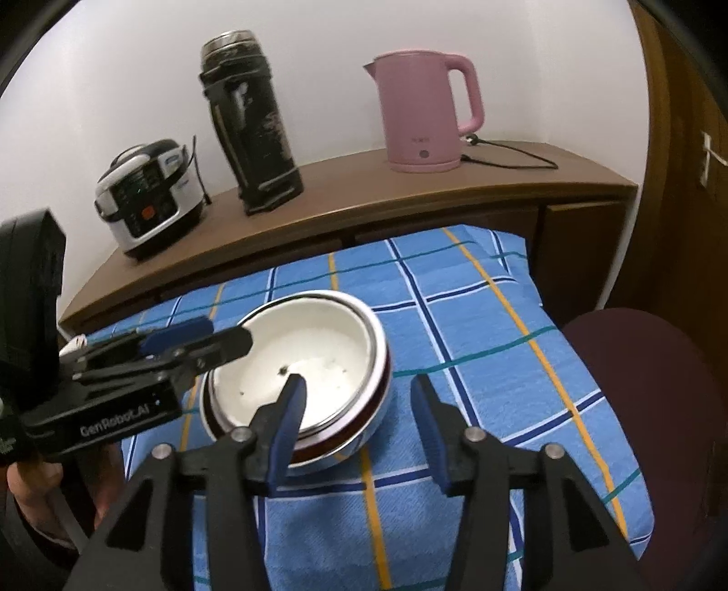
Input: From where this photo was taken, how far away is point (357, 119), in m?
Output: 0.596
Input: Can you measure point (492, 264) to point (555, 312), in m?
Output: 0.431
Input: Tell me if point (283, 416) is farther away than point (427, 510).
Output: No.
